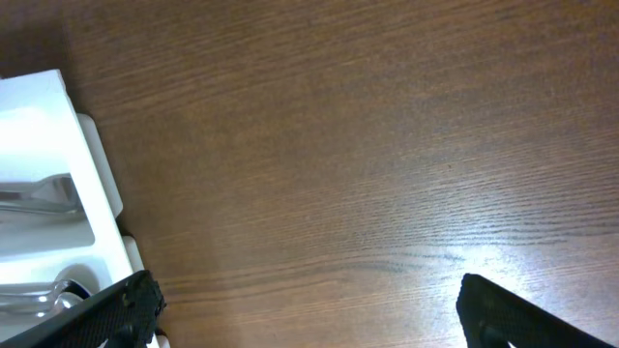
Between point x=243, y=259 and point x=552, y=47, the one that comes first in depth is point x=552, y=47.
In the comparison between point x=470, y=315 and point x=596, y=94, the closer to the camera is point x=470, y=315.
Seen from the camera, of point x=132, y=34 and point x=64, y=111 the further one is point x=132, y=34.
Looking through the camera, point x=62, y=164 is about 0.25 m away.
